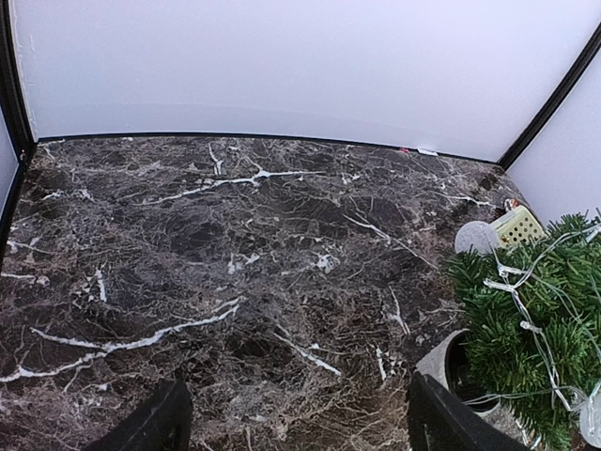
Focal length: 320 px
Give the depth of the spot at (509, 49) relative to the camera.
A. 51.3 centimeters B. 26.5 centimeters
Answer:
A.
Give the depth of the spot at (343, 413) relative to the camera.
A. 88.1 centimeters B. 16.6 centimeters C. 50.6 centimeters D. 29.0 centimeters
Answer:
D.
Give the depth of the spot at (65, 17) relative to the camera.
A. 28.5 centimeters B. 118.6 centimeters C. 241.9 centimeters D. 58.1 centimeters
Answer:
A.
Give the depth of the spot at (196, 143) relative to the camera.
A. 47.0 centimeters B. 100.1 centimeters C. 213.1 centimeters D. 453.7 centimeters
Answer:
A.
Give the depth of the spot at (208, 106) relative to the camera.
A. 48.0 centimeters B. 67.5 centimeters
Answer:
A.
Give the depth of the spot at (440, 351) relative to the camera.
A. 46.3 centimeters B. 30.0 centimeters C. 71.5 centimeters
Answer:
B.
